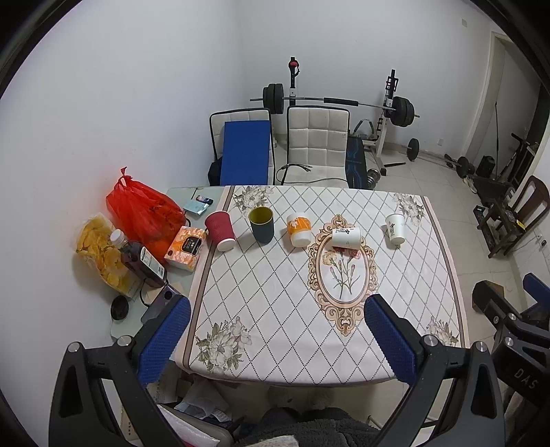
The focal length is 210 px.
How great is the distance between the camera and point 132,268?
50.4 centimetres

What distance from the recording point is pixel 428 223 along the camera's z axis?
2.288 ft

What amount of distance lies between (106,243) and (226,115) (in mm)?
1112

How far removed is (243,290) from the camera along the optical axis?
594mm

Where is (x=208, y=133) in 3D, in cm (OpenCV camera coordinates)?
(-45.8, -66.8, 125.3)

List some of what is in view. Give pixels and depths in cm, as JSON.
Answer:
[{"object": "table", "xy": [275, 292], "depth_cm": 58.6}, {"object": "white paper cup", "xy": [394, 229], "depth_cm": 63.0}, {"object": "dark green cup", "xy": [261, 225], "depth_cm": 61.0}, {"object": "red paper cup", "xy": [220, 230], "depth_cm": 65.1}]

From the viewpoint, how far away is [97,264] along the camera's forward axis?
1.361ft

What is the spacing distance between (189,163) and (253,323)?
945 millimetres

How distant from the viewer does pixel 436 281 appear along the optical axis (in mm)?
551

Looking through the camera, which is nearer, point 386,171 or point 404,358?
point 404,358

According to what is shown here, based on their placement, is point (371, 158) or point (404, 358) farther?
point (371, 158)

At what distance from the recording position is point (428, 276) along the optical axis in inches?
22.29

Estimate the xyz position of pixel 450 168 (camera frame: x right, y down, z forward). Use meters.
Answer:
(2.519, -0.934, 2.176)

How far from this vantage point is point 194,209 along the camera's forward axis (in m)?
0.792

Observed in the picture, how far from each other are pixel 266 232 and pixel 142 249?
37.3cm

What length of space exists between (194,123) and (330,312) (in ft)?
3.869

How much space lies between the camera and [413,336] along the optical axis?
73 millimetres

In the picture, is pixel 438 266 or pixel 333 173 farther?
pixel 333 173
